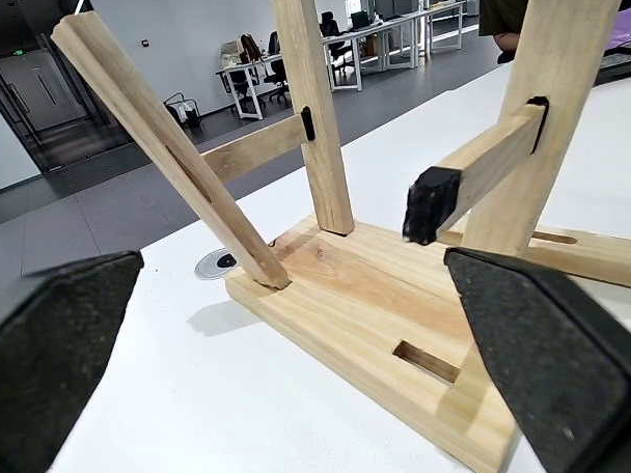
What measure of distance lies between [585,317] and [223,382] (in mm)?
239

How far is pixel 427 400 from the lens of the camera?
16.8cm

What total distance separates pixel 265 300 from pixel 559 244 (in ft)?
0.808

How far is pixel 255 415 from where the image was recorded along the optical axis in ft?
0.675

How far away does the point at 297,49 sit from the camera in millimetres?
256

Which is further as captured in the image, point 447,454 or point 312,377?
point 312,377

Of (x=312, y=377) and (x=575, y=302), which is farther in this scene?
(x=312, y=377)

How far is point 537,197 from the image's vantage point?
0.163 meters

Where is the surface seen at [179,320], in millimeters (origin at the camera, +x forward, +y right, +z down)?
(317, -139, 85)

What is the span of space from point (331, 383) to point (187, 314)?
0.180m

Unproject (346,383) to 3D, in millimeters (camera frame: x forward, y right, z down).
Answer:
(211, 21, 101)

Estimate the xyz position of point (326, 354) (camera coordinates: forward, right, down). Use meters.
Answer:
(0.220, 0.008, 0.084)

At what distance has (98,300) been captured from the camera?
0.248ft

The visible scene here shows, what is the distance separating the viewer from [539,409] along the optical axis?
0.197 feet

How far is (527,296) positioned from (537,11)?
0.133 metres

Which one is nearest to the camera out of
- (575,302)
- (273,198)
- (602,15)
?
(575,302)

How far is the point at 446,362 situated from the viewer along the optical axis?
0.188 meters

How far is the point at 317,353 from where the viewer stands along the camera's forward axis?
22.8 centimetres

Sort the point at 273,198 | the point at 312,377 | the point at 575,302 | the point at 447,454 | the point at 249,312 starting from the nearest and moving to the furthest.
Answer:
the point at 575,302
the point at 447,454
the point at 312,377
the point at 249,312
the point at 273,198

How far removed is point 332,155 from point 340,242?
0.088 m

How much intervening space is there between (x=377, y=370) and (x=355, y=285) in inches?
3.27

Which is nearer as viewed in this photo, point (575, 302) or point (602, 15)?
point (575, 302)

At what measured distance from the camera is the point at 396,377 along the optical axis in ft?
0.605
